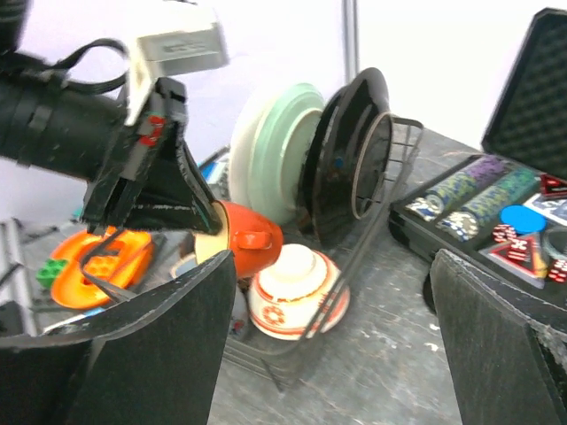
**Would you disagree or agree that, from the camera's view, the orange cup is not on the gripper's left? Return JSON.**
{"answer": "disagree"}

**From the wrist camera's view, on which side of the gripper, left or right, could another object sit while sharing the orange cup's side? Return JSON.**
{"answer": "left"}

